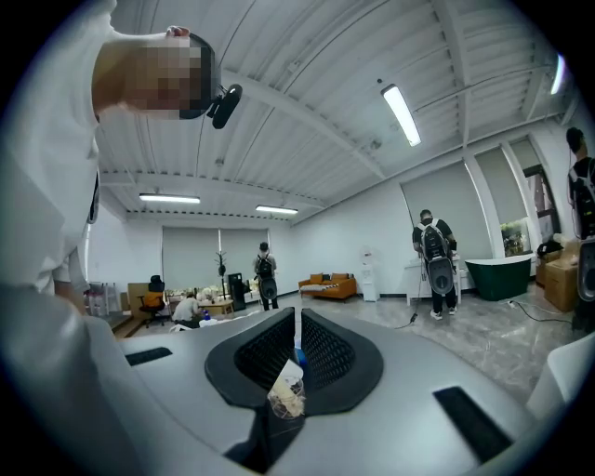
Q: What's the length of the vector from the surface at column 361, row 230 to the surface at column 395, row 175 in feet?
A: 5.2
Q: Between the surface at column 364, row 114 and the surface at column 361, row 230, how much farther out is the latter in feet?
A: 6.6
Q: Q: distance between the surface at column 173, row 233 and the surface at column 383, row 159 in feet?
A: 18.3
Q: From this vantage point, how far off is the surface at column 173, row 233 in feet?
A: 10.7
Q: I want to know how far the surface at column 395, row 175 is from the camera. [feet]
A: 9.0
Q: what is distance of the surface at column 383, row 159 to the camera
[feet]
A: 7.7
